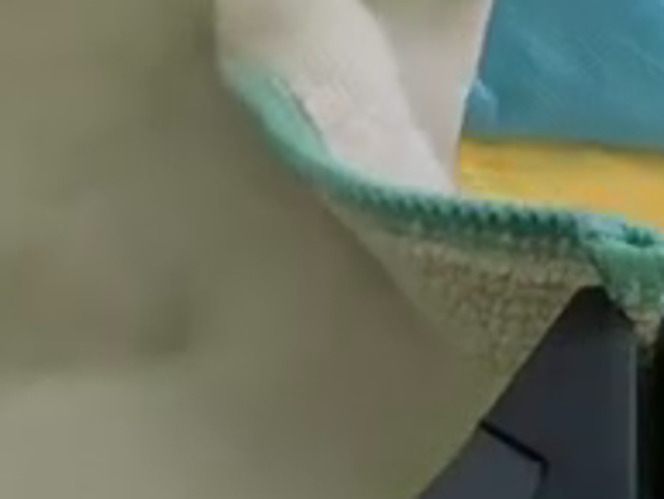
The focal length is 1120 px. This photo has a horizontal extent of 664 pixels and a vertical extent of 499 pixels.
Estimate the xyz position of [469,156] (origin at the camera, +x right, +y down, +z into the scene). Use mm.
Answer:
(42, -28, 335)

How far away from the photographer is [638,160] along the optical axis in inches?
14.33

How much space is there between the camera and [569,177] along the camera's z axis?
0.351m

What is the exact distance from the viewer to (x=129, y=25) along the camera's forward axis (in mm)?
286

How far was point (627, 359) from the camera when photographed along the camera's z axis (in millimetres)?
85

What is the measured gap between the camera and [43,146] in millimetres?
277

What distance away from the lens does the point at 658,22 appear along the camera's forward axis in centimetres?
37.8

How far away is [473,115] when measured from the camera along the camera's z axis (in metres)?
0.332

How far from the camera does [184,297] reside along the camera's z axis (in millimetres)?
269

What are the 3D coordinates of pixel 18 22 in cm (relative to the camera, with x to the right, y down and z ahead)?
(-7.4, -5.6, 28.2)

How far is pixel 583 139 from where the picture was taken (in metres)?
0.353
